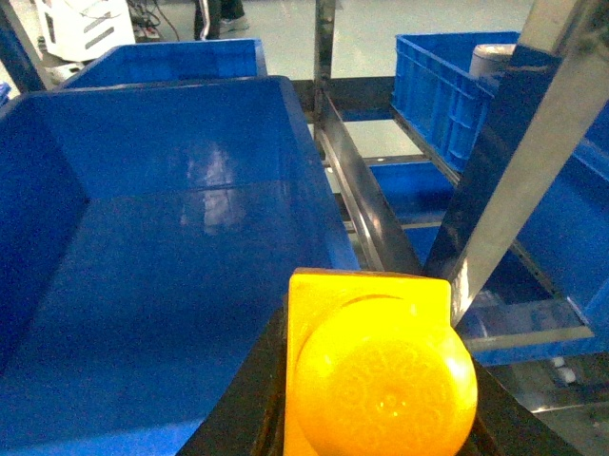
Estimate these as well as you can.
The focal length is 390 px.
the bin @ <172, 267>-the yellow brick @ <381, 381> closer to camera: the yellow brick
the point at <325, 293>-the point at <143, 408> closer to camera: the point at <325, 293>
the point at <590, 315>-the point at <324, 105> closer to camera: the point at <590, 315>
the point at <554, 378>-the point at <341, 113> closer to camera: the point at <554, 378>
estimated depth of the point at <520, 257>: 54 centimeters
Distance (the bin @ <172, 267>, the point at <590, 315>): 49 centimeters
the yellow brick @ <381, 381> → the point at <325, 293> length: 2 centimeters
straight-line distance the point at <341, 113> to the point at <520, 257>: 64 centimeters
